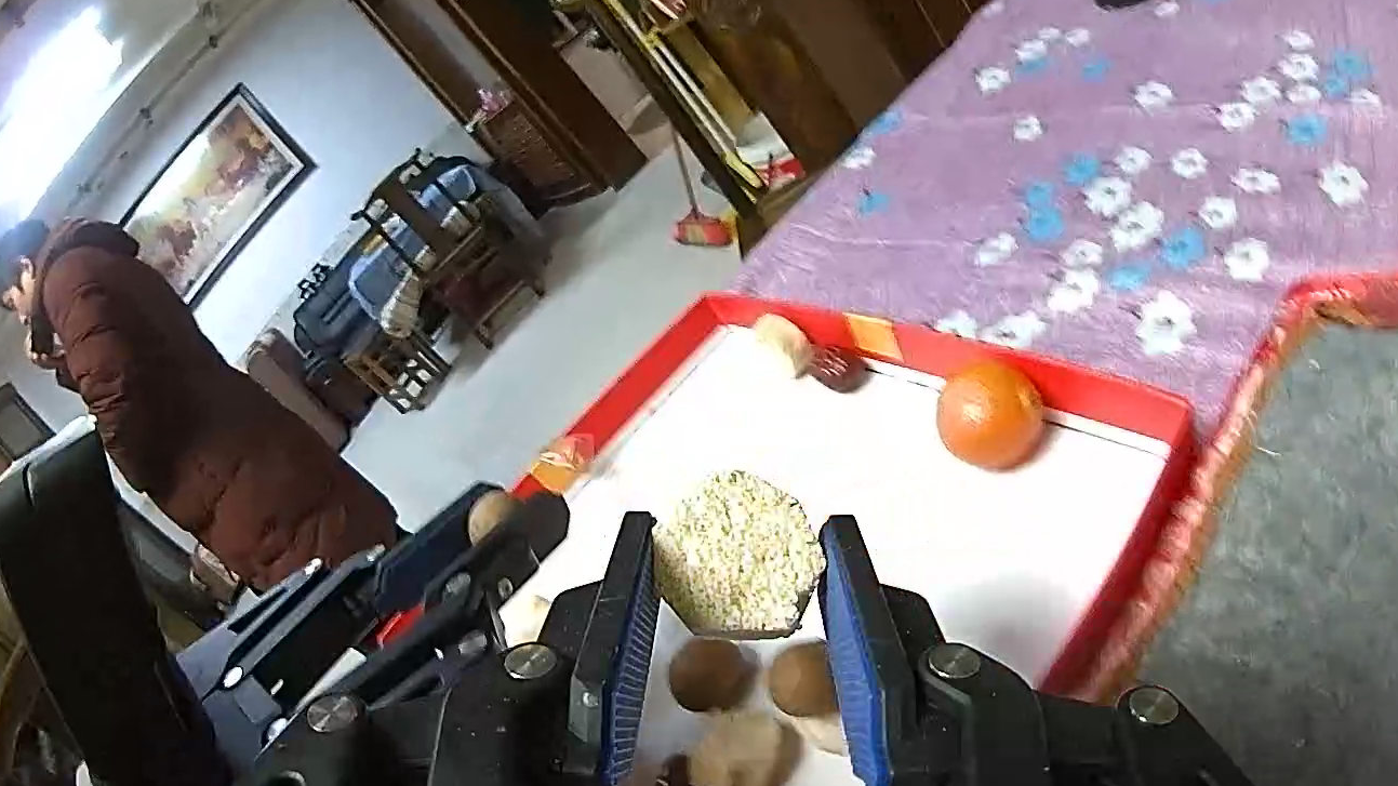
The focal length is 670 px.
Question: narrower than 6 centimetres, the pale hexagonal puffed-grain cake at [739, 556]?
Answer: Yes.

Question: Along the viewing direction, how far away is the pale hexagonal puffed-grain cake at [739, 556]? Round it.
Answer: The distance from the camera to the pale hexagonal puffed-grain cake at [739, 556] is 0.11 metres.

